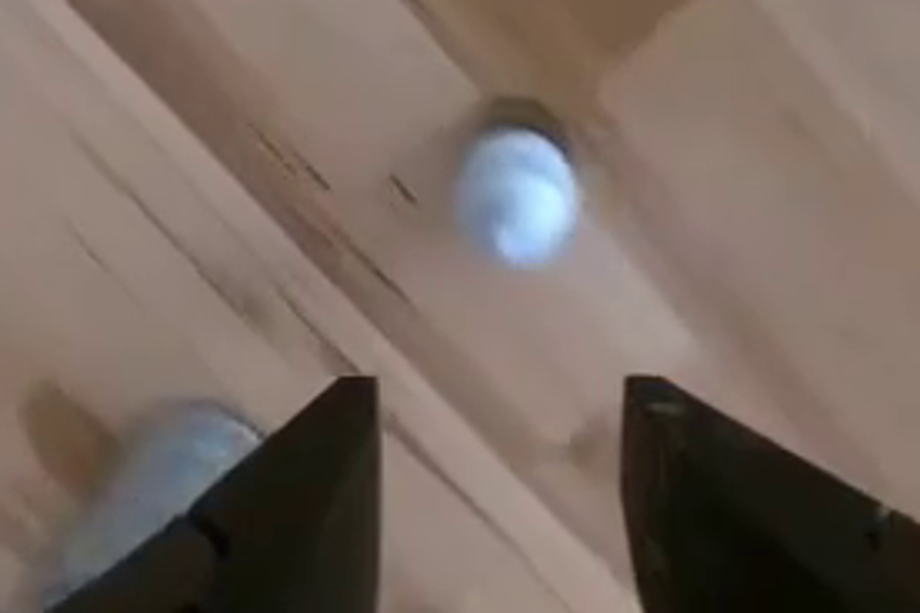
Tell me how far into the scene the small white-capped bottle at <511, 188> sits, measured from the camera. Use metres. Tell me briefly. The estimated depth of the small white-capped bottle at <511, 188> from the camera is 0.146m.
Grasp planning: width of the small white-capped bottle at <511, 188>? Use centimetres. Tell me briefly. To fit around the small white-capped bottle at <511, 188>, the fingers should spread 1.8cm.
